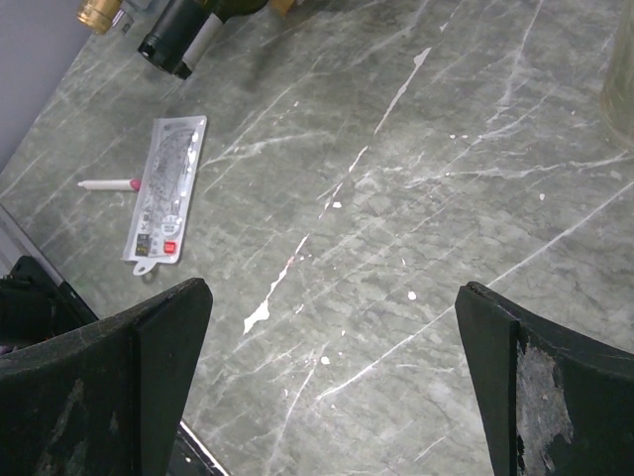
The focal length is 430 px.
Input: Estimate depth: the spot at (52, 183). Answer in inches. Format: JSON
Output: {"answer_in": 24.0}
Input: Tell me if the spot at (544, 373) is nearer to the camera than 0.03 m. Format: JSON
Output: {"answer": false}
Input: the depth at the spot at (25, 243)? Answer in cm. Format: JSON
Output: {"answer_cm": 60.1}
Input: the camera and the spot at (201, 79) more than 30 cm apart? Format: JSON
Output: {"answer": true}
